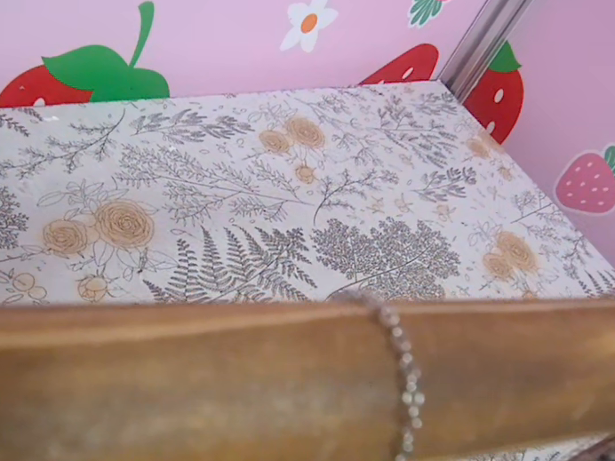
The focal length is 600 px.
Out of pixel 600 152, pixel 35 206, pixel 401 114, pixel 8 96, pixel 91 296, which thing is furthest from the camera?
pixel 600 152

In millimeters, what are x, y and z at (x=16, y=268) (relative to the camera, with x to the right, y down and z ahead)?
(-167, 21, 325)

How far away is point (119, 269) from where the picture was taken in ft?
1.17

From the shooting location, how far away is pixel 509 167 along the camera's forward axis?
64.7 cm

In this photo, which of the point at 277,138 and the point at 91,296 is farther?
the point at 277,138

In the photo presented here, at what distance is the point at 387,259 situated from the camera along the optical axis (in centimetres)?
46.6

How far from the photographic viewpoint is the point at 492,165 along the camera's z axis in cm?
63.1

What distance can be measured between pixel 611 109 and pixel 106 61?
517mm

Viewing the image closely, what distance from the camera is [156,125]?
45.4 centimetres

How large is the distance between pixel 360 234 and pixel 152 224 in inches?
6.50

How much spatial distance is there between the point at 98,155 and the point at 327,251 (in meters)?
0.17

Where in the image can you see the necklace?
(410, 388)

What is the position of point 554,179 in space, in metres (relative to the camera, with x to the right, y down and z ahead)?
(0.280, -0.050, 0.724)

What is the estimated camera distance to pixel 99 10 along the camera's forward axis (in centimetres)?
42.1

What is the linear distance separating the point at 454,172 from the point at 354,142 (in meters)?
0.11

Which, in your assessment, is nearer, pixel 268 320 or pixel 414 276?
pixel 268 320

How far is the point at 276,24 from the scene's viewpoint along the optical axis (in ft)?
1.75

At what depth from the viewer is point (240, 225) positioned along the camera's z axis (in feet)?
1.38
